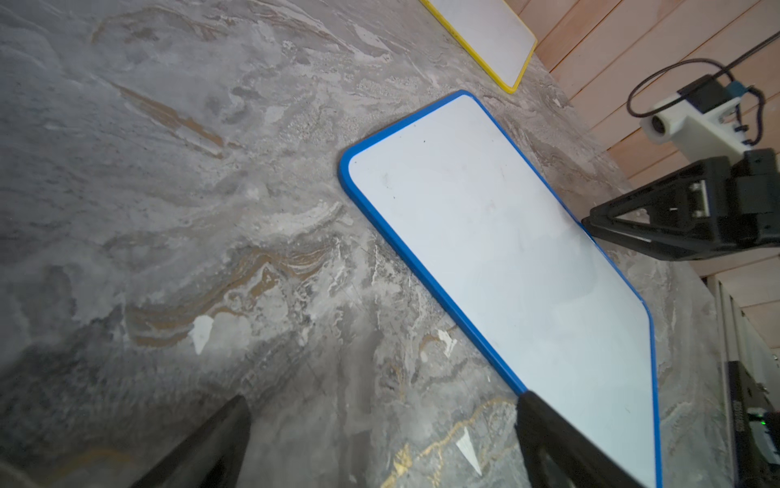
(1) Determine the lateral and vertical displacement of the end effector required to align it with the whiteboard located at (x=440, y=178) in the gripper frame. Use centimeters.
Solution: Shift 4.4 cm right and 3.9 cm up.
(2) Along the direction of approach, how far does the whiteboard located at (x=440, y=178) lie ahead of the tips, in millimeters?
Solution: Close to 146 mm.
